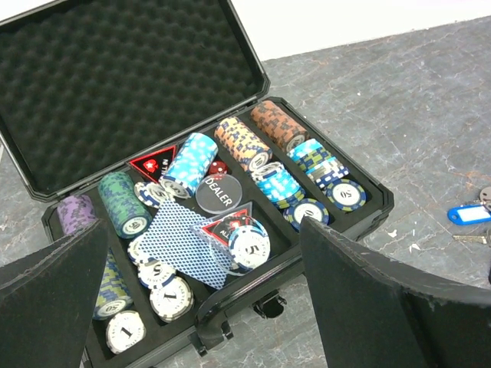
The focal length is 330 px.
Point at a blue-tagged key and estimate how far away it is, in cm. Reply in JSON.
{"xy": [465, 215], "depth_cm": 37.0}
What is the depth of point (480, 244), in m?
0.353
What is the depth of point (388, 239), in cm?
36.7
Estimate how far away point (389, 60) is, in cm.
53.5
